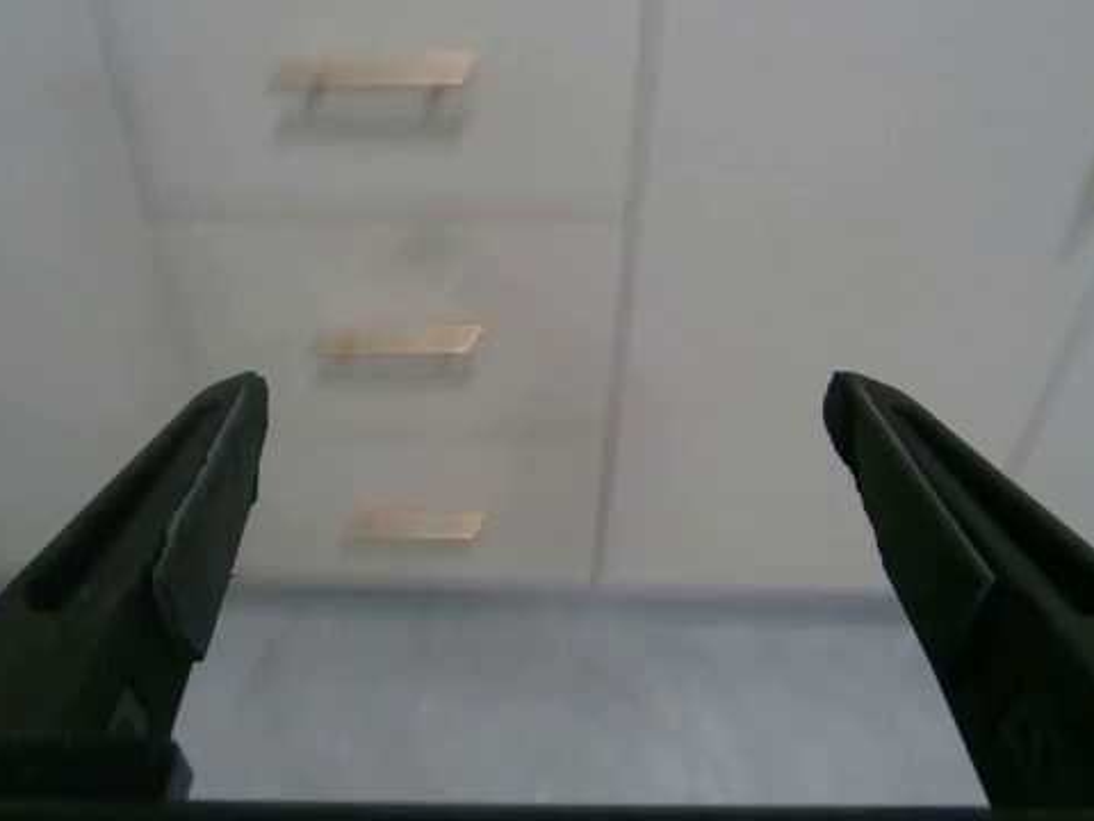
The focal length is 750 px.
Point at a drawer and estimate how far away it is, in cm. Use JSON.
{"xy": [516, 137], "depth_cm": 60.9}
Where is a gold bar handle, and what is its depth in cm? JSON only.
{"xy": [441, 69], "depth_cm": 57.5}
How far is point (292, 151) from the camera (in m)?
0.618
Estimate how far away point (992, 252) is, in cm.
67.1
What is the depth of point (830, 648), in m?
0.915
